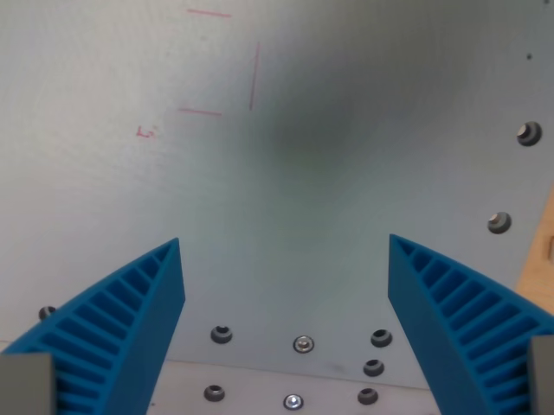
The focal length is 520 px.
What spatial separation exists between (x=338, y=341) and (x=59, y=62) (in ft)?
0.989

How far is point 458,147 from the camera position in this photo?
385 millimetres

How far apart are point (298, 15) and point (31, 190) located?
230 mm

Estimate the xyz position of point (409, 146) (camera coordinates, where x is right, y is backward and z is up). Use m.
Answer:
(0.096, -0.384, 0.053)

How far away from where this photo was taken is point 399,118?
14.82 inches

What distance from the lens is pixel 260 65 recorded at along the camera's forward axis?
14.22 inches

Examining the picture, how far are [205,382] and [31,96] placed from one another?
0.877 feet

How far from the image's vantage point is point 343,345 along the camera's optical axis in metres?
0.447

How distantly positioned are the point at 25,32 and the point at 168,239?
172 millimetres

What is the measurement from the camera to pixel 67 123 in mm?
374

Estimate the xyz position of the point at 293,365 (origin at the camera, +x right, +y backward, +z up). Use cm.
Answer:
(1.4, -45.3, -12.6)

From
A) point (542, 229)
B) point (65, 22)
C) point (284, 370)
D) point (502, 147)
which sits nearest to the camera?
point (65, 22)

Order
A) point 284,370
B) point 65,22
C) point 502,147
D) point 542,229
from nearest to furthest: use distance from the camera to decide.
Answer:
1. point 65,22
2. point 502,147
3. point 542,229
4. point 284,370

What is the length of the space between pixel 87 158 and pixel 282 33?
165 mm

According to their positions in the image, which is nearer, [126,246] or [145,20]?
[145,20]

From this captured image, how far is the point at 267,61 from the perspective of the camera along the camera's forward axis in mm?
360

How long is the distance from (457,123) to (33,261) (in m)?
0.337

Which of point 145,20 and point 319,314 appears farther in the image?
point 319,314

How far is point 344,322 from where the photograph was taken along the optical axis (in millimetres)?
438

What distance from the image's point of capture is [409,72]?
36.5 cm

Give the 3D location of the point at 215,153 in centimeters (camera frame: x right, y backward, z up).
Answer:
(-4.5, -38.4, 4.8)

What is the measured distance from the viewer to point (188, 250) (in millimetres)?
412

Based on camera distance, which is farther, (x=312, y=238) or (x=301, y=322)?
(x=301, y=322)
